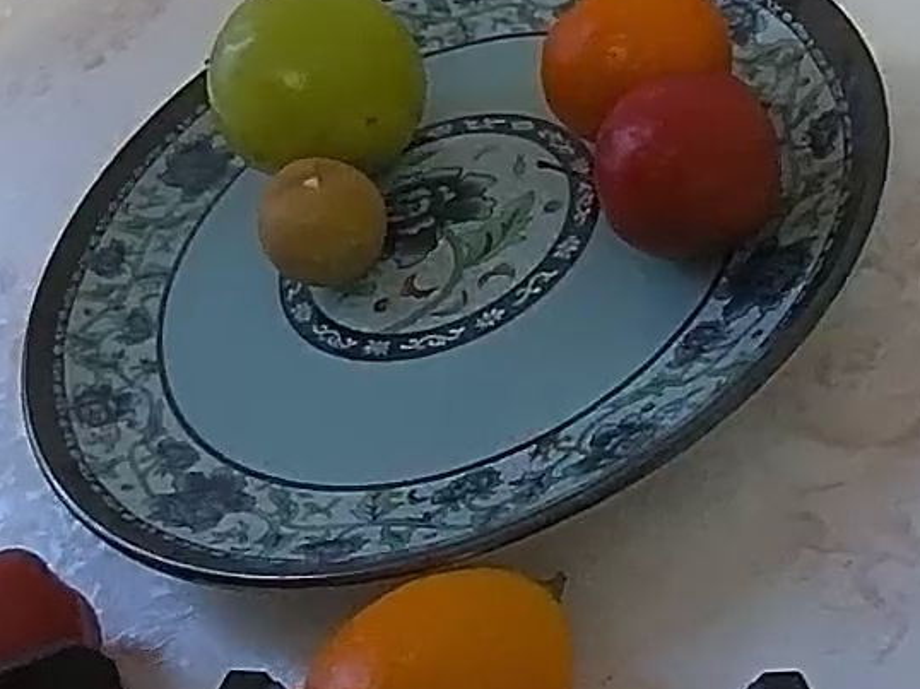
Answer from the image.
distance from the red fruit seen at (684, 154) to the blue-and-white patterned ceramic plate seen at (238, 424) is roughly 9.2 cm
The nearer to the camera, of the red fruit seen at (684, 154) and the blue-and-white patterned ceramic plate, is the red fruit.
